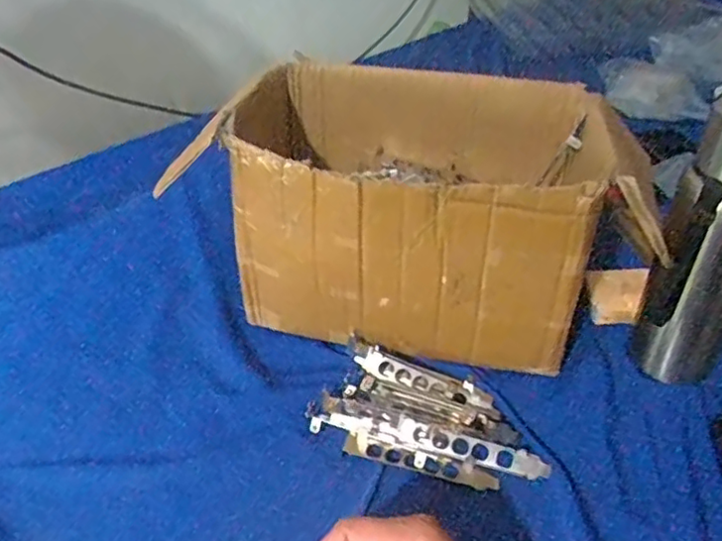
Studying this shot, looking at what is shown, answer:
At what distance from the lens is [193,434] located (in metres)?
0.530

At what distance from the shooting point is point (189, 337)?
2.012 ft

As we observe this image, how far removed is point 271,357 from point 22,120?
68.2 centimetres

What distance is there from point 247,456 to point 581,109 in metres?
0.407

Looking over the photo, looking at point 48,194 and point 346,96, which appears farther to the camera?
point 48,194

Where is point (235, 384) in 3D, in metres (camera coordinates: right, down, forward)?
(-0.109, 0.100, 0.568)

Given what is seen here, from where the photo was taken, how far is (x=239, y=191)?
0.515m

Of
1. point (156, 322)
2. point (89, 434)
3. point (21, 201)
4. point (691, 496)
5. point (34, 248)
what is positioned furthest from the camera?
point (21, 201)

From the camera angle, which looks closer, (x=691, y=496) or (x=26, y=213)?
(x=691, y=496)

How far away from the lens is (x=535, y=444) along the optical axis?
1.665ft

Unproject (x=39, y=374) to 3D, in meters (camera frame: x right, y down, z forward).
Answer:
(-0.286, 0.092, 0.583)

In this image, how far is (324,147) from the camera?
0.678 meters

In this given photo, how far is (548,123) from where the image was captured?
594 mm

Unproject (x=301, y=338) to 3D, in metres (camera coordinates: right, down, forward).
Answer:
(-0.055, 0.063, 0.605)

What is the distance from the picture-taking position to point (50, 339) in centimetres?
61.7

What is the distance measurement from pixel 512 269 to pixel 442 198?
8.6cm

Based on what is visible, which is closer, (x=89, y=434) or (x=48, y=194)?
(x=89, y=434)

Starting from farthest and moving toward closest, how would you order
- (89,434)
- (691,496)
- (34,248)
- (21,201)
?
1. (21,201)
2. (34,248)
3. (89,434)
4. (691,496)

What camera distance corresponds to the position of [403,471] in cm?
49.4

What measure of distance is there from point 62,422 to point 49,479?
0.053 metres

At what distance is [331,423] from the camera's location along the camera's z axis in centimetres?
53.6

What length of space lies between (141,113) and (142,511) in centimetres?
74.9

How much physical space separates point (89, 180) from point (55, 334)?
24.5cm
